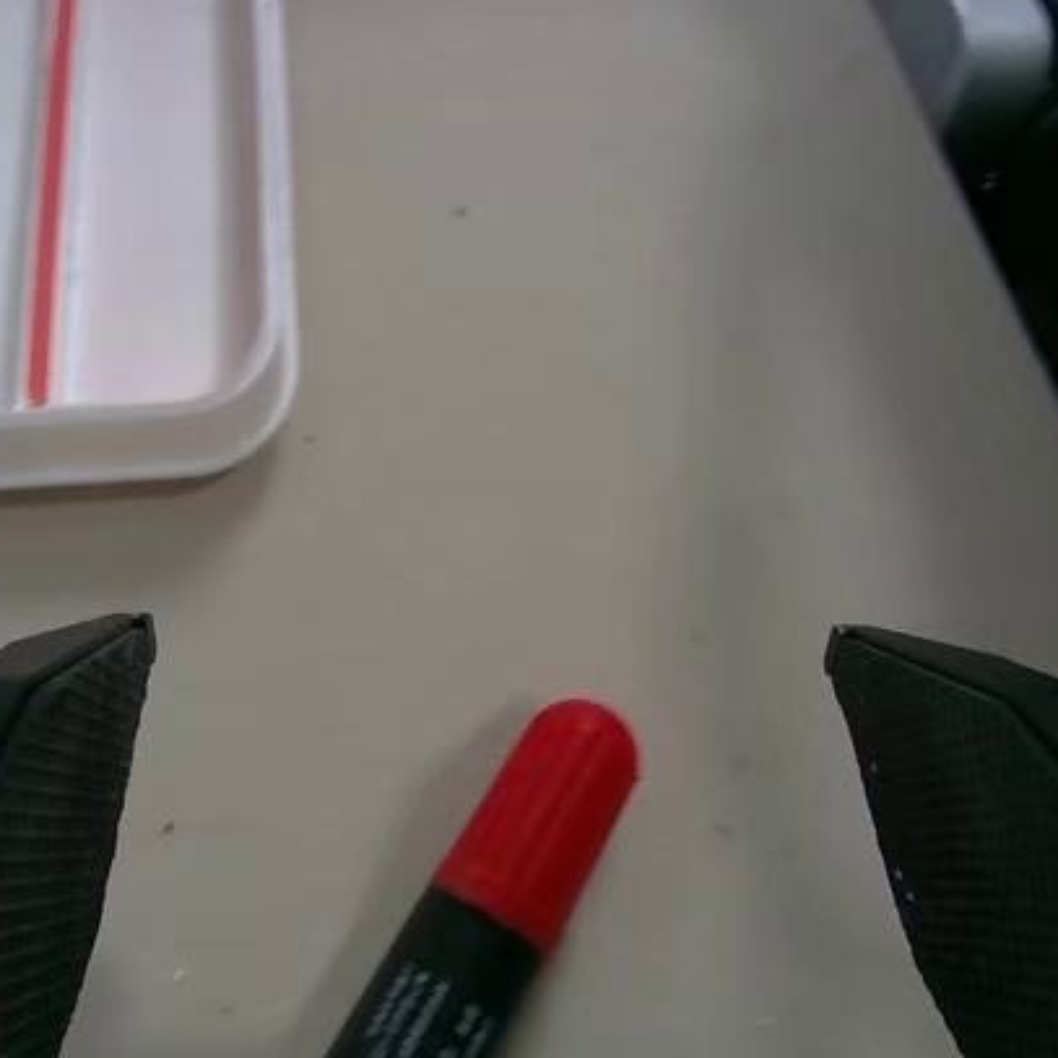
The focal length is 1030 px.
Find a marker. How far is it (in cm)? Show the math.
Pixel: (503, 903)
Opposite edges: (396, 938), (512, 1007)
Apparent size = √((512 - 396)² + (1007 - 938)²) = 135 px
Physical size ≈ 1.6 cm
Distance from the camera = focal length · physical size / apparent size = 1030 · 1.6 / 135 = 12.2 cm
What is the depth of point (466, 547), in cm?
15.5
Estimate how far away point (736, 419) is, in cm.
16.6
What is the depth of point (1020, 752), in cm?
7.1
